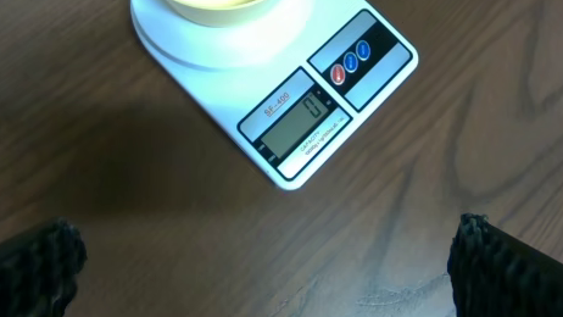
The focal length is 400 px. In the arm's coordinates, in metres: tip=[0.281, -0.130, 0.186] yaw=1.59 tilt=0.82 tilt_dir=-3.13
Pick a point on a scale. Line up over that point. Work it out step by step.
Scale: at (289, 74)
Going straight down, the gripper lands at: (266, 250)
Offset right in the image ≈ 0.016 m
Offset up in the image ≈ 0.123 m
Image right, in the arm's axes = (cos(yaw), sin(yaw)) = (cos(1.59), sin(1.59)) = (-0.019, 1.000)
Image up, in the arm's axes = (-sin(yaw), cos(yaw)) = (-1.000, -0.019)
Move = offset right × image right + offset up × image up = 0.016 × (-0.019, 1.000) + 0.123 × (-1.000, -0.019) = (-0.123, 0.014) m
New position = tip + move = (0.281, -0.130) + (-0.123, 0.014) = (0.158, -0.116) m
Length of the move = √((-0.123)² + 0.014²) = 0.124 m
Lined up before the move (within 0.02 m)? 0.124 ≥ 0.02, so no
